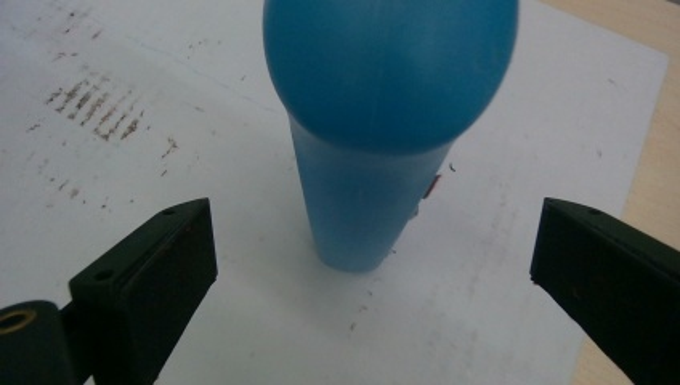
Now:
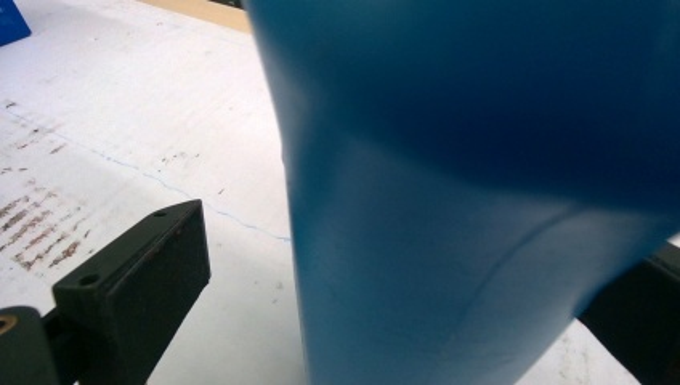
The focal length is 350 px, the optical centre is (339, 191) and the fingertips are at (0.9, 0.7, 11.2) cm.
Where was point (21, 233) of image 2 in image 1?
[92, 112]
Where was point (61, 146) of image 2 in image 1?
[99, 31]
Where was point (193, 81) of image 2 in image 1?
out of view
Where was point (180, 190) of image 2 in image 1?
[209, 76]
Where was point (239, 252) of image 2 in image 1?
[262, 131]
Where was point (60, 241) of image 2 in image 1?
[123, 119]
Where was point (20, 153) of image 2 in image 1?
[66, 38]
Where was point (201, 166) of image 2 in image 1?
[223, 53]
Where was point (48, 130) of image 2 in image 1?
[83, 14]
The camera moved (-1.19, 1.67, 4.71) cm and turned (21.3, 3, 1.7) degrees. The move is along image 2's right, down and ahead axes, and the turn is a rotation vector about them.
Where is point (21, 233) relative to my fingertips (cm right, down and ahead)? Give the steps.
In image 1: (92, 112)
Lens distortion: small
Corrected for the turn = (92, 112) rotated by (-21.3, -3, -1.7) degrees = (66, 251)
Parallax in x = 66 - 21 = 45 px
Pixels from centre = 66 - 339 = -273 px
Depth = (focal length * move right - pixels from centre * move ahead) / parallax = (350 * (-1.19) - (-273) * 4.71) / 45 = (-416.5 - (-1285.83)) / 45 = 869.33 / 45 = 19.3 cm
Right of the camera: about -17.7 cm
Down from the camera: about 2.3 cm
From the fingertips = (right, down, depth) - fingertips = (-17.7, 2.3, 19.3) - (0.9, 0.7, 11.2) = (-18.6, 1.6, 8.1) cm
Between the fingers? no
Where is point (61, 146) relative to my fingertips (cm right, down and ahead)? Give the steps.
In image 1: (99, 31)
Lens distortion: small
Corrected for the turn = (99, 31) rotated by (-21.3, -3, -1.7) degrees = (91, 175)
Parallax in x = 91 - 61 = 30 px
Pixels from centre = 91 - 339 = -248 px
Depth = (focal length * move right - pixels from centre * move ahead) / parallax = (350 * (-1.19) - (-248) * 4.71) / 30 = (-416.5 - (-1168.08)) / 30 = 751.58 / 30 = 25.1 cm
Right of the camera: about -20.2 cm
Down from the camera: about -3.3 cm
From the fingertips = (right, down, depth) - fingertips = (-20.2, -3.3, 25.1) - (0.9, 0.7, 11.2) = (-21.1, -4.0, 13.9) cm
Between the fingers? no
